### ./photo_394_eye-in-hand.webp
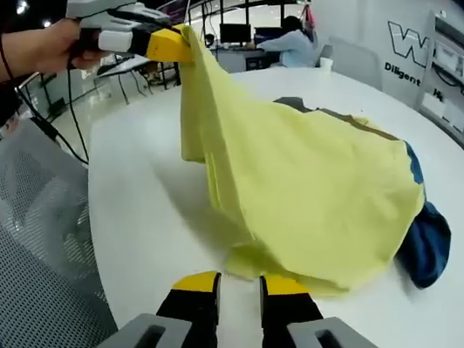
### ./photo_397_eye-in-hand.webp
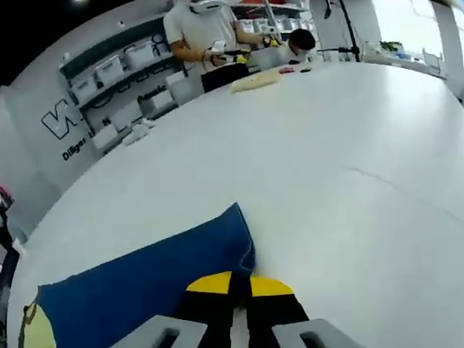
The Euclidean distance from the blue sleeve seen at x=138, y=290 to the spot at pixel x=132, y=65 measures two thousand one hundred sixteen millimetres.
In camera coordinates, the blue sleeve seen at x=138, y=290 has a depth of one hundred thirty-one millimetres.
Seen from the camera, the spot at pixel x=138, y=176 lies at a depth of three hundred fifty-two millimetres.
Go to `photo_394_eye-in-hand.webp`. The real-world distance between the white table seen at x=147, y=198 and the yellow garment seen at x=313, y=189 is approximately one hundred seventy-nine millimetres.
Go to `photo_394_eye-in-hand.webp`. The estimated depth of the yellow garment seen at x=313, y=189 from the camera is one hundred seventy-three millimetres.
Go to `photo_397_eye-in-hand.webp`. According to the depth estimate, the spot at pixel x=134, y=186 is three hundred twenty millimetres from the camera.
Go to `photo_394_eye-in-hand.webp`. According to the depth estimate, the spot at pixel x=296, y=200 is one hundred sixty-one millimetres from the camera.
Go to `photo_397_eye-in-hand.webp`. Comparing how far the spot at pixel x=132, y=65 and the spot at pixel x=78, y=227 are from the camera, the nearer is the spot at pixel x=78, y=227.
